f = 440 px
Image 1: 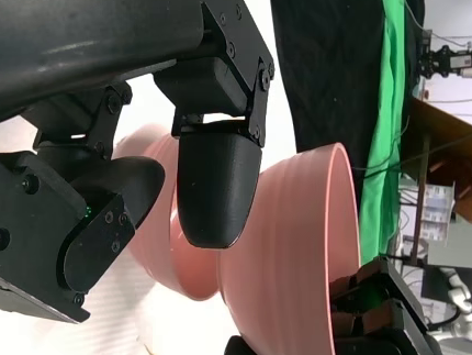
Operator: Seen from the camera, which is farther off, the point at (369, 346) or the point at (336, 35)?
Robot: The point at (336, 35)
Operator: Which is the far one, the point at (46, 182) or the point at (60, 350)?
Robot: The point at (60, 350)
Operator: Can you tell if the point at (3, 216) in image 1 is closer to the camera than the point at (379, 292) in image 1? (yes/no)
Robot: Yes
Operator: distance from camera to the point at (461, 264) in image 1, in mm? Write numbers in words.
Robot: One thousand three hundred fifty-nine millimetres
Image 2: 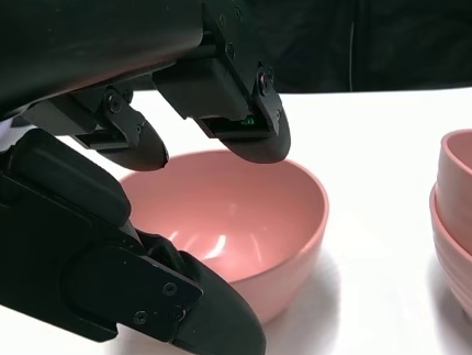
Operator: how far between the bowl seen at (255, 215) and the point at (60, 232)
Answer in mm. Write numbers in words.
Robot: One hundred seventy-six millimetres
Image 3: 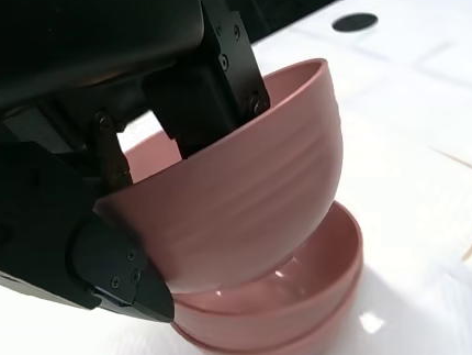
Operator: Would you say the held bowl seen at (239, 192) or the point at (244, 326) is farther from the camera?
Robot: The point at (244, 326)
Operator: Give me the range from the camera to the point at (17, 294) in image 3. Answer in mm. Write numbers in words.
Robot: Three hundred fifty-one millimetres
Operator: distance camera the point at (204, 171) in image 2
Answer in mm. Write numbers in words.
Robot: Two hundred fifty-one millimetres
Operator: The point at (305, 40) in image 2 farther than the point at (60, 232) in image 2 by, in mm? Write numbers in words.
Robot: Six hundred sixty-eight millimetres
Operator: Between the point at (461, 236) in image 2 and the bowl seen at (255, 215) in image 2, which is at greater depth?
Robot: The bowl seen at (255, 215) in image 2
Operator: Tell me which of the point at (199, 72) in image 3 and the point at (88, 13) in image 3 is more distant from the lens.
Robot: The point at (199, 72) in image 3
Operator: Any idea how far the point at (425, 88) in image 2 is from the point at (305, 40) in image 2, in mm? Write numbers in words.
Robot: Two hundred twenty-five millimetres
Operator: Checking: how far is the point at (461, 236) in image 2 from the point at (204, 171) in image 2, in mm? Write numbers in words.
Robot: One hundred thirty-three millimetres
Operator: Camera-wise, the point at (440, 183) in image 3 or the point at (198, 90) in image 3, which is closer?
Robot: The point at (198, 90) in image 3
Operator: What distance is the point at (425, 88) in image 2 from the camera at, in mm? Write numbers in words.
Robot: Seven hundred sixty-eight millimetres
